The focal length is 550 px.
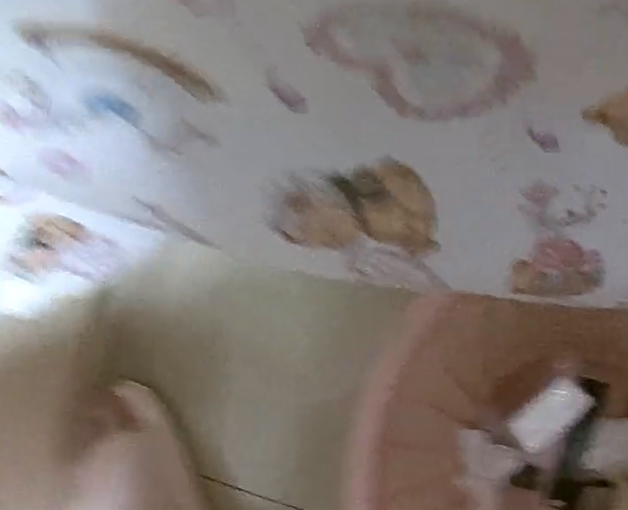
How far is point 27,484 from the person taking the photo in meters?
0.378

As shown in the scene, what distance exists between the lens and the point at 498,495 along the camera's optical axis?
13.63 inches

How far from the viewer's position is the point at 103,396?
1.462 ft

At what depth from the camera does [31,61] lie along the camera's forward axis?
0.274ft

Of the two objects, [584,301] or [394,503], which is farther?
[394,503]

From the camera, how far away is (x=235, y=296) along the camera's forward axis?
0.455 meters

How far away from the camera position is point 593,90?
71 mm

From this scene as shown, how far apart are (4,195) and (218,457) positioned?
30.5 cm

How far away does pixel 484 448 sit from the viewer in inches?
13.73

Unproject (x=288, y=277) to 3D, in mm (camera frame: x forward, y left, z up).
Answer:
(446, 21, -18)

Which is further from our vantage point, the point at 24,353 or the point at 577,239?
the point at 24,353

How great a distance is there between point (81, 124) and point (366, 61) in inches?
2.36

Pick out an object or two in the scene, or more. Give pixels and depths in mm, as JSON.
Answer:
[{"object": "printed tablecloth", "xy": [411, 28], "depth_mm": 68}, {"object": "trash", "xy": [541, 421], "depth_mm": 302}]

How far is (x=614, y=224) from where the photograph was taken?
0.109 m

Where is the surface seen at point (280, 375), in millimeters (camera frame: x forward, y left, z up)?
(424, 27, -94)

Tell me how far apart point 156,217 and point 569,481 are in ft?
1.121

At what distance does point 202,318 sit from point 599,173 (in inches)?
15.64

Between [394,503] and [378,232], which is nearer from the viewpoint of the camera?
[378,232]
